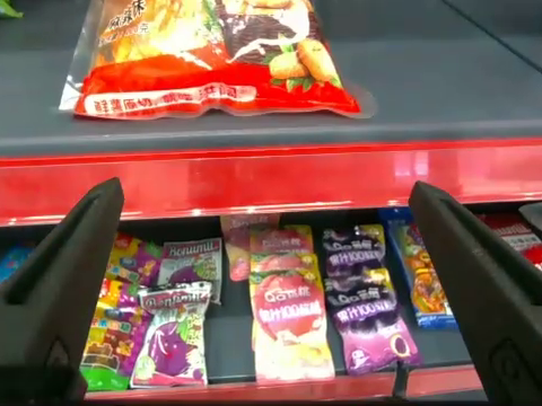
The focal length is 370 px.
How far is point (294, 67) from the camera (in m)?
0.218
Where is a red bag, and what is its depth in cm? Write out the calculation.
Location: (218, 56)
Edges: (73, 60), (332, 60)
Size in the image = 332 − 73 = 259 px
Actual size ≈ 16.4 cm
Depth = focal length × actual size ÷ size in the image = 370 × 16.4 ÷ 259 = 23.4 cm
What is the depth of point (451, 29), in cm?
33.7
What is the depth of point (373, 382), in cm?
53.0
